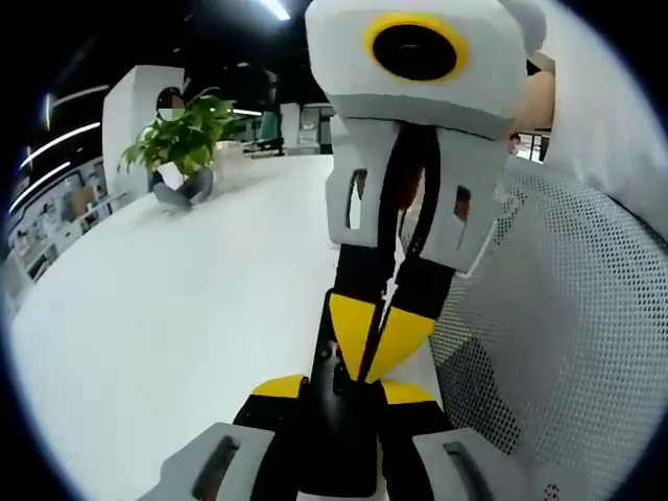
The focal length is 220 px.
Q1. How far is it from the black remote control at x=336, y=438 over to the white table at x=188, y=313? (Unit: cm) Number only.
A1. 16.6

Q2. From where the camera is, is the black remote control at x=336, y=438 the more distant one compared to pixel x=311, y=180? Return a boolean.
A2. false

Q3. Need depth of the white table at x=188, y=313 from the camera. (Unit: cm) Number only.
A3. 16.1

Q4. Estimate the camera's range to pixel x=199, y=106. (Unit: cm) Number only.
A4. 36.9

